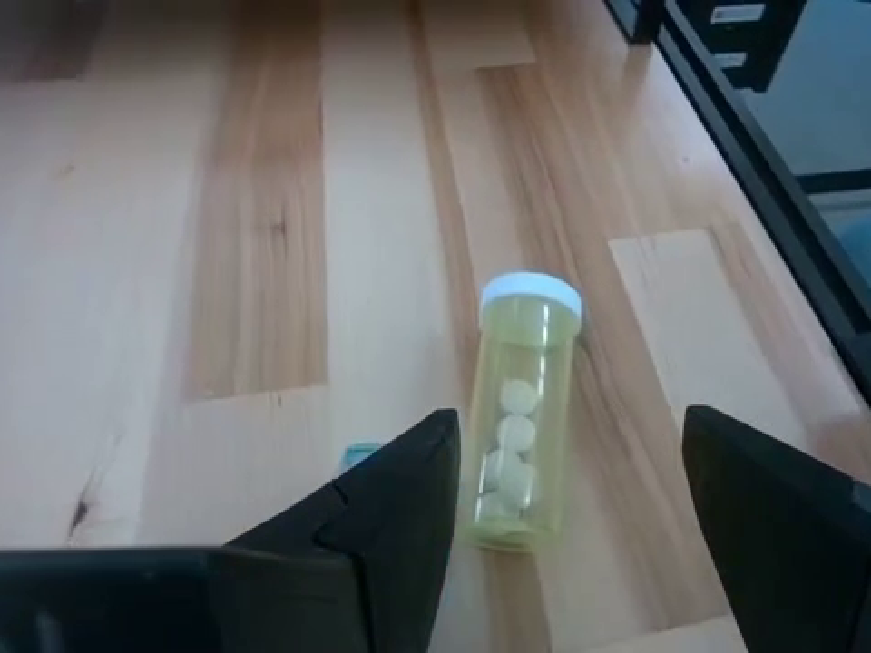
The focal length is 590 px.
Looking at this frame, how far are the fingertips from the yellow-green bottle near 530,305? I need it in centimeters. Roughly is fine. Answer: 4 centimeters.
